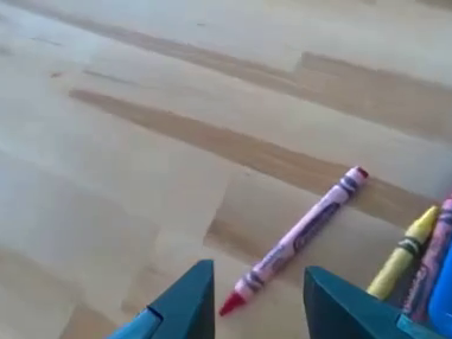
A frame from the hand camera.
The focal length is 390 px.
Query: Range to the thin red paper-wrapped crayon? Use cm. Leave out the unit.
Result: 17.7
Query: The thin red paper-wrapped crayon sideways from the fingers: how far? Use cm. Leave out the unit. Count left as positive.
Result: -1.9
